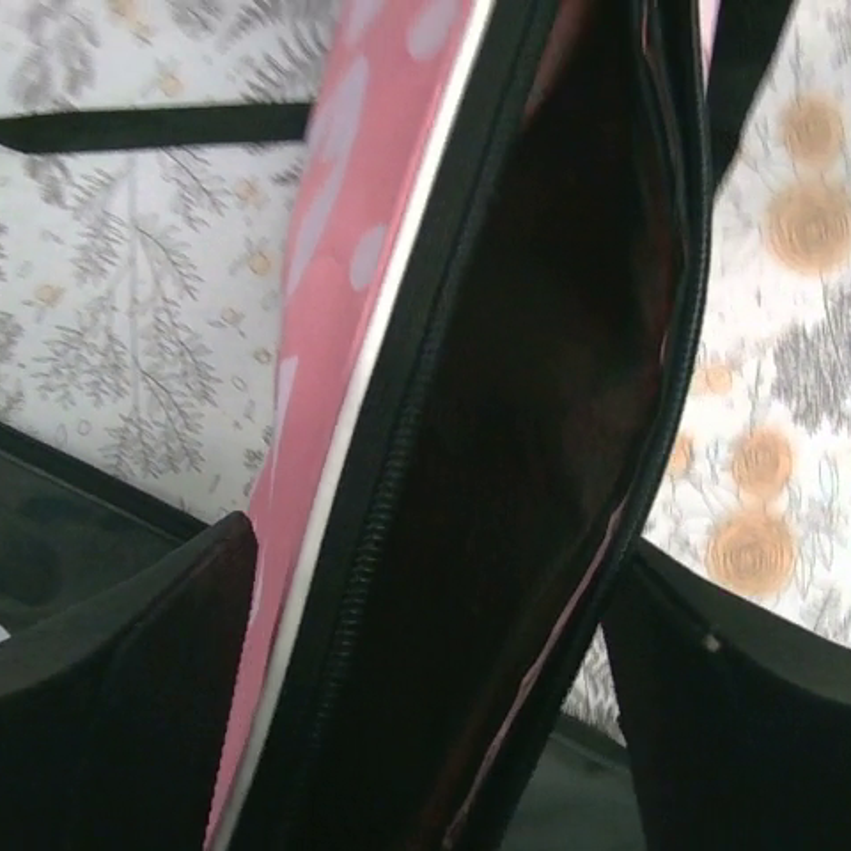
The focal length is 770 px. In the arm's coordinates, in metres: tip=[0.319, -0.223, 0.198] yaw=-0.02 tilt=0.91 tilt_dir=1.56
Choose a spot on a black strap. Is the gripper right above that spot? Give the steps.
Black strap: pixel (82, 132)
Going straight down, the gripper lands at: (438, 490)
Offset right in the image ≈ -0.159 m
Offset up in the image ≈ 0.159 m
Image right, in the arm's axes = (cos(yaw), sin(yaw)) = (cos(-0.02), sin(-0.02)) = (1.000, -0.020)
Image up, in the arm's axes = (-sin(yaw), cos(yaw)) = (0.020, 1.000)
Move = offset right · image right + offset up · image up = -0.159 · (1.000, -0.020) + 0.159 · (0.020, 1.000) = (-0.156, 0.162) m
Target = tip + move = (0.319, -0.223) + (-0.156, 0.162) = (0.163, -0.061) m
Length of the move = √((-0.156)² + 0.162²) = 0.225 m
Lined up (within 0.02 m)? 0.225 ≥ 0.02, so no
